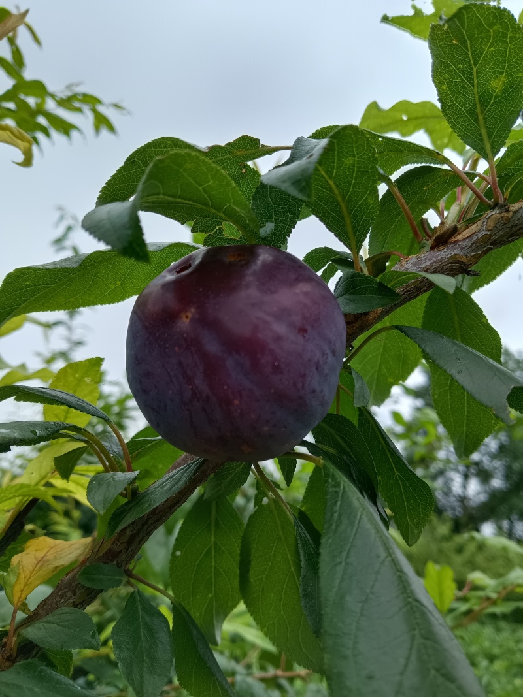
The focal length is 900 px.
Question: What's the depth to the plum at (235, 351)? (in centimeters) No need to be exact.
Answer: 18

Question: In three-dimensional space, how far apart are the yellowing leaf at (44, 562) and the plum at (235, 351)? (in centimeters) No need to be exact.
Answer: 9

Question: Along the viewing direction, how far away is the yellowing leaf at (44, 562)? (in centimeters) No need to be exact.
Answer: 23

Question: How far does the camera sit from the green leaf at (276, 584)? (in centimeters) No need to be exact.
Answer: 25

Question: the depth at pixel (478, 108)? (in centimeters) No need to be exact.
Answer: 25

